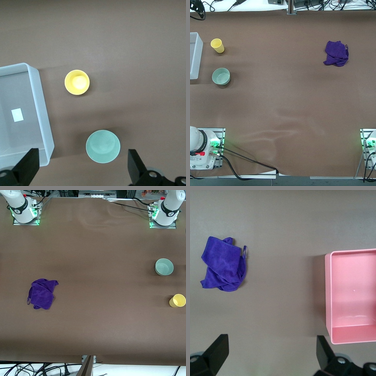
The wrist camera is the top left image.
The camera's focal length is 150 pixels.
How far is the spot at (119, 165) away from the bowl @ (103, 146) (inches)? Reply in plain English.

About 3.9 inches apart.

distance from camera to the spot at (5, 179) (inches)? Reply in plain English.

I'd say 3.8 inches.

What is the direct line distance between the cup @ (77, 82) and the spot at (79, 118) (inches)? Reply in plain English.

They're about 5.3 inches apart.

Distance of the bowl @ (103, 146) from the lens (inches)? Reply in plain English.

I'd estimate 21.9 inches.

What is the distance between the spot at (0, 178) and the spot at (102, 160), measured point to point (inches)? Reply in plain English.

18.7 inches

What is the depth value of the spot at (119, 165) (inches)? Reply in plain English.

The depth is 22.3 inches.

Depth estimate for the cup @ (77, 82), please. Answer in inches. Reply in plain English.

Roughly 20.8 inches.

